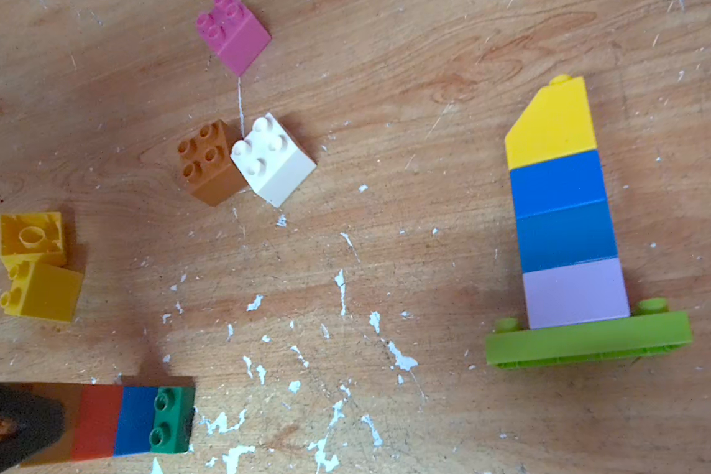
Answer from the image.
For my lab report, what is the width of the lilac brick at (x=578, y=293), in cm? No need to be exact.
It measures about 2 centimeters.
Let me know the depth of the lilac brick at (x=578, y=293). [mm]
Roughly 143 millimeters.
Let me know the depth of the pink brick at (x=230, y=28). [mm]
It's about 253 millimeters away.
